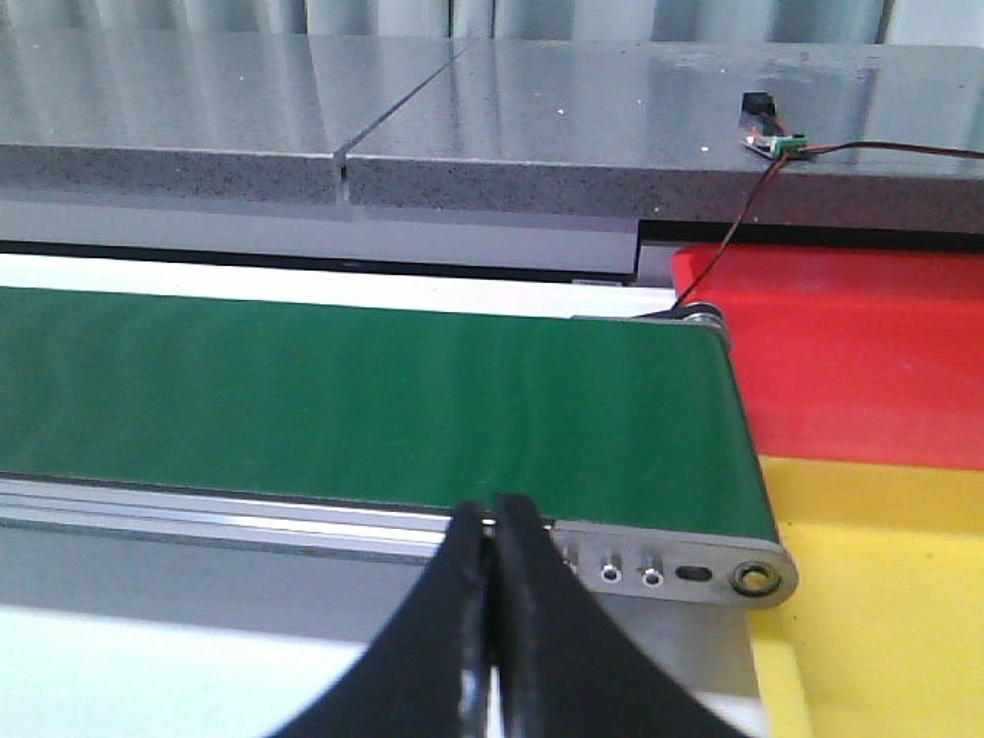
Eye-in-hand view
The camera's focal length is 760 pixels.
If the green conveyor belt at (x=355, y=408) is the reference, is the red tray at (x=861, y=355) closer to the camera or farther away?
Farther.
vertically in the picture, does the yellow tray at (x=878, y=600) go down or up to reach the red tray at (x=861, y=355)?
Up.
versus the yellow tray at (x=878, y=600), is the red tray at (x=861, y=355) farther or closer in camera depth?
Farther.
